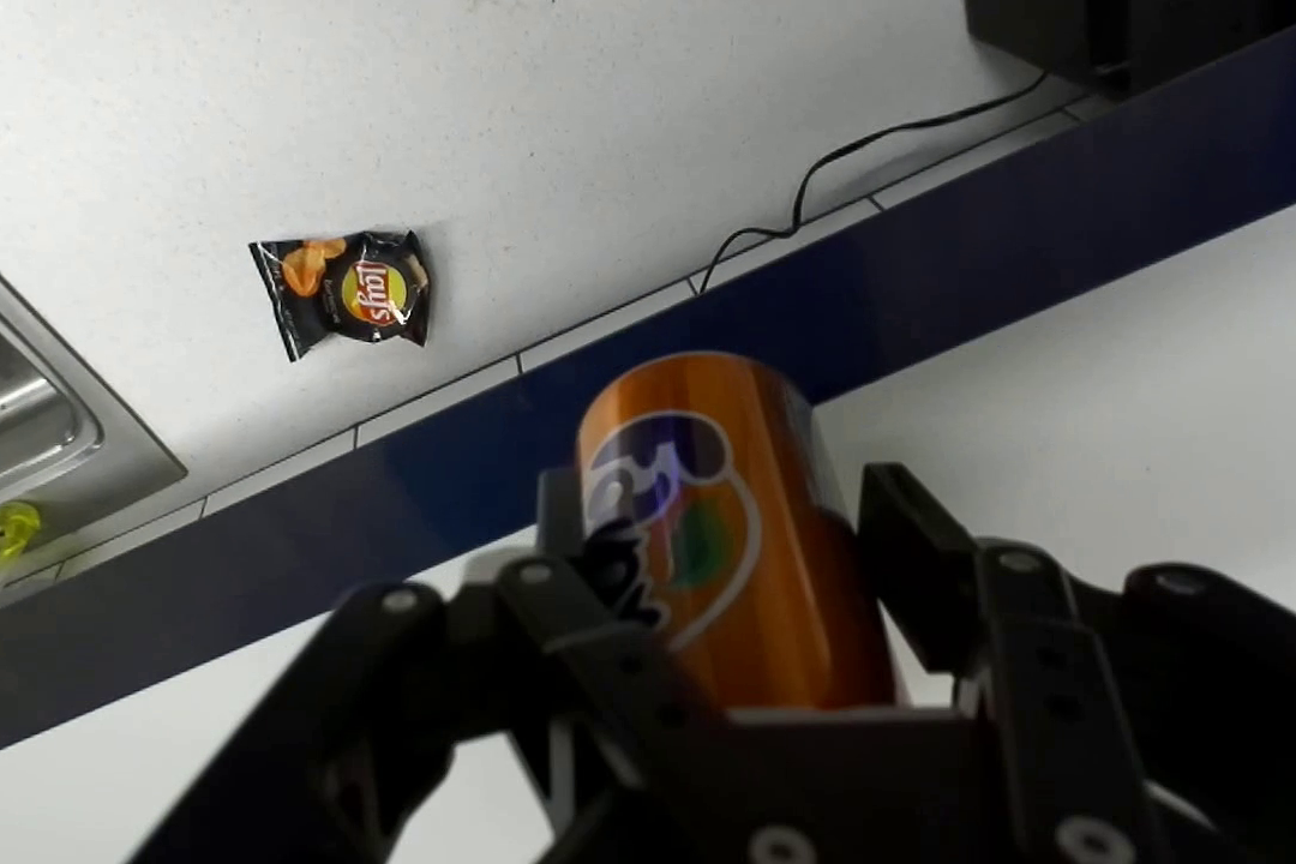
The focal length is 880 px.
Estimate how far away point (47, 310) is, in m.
0.869
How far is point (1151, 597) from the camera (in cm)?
11.7
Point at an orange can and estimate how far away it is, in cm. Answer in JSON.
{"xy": [755, 604], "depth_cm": 13.8}
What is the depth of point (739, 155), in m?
0.861
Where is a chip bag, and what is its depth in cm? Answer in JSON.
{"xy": [345, 283], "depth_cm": 85.5}
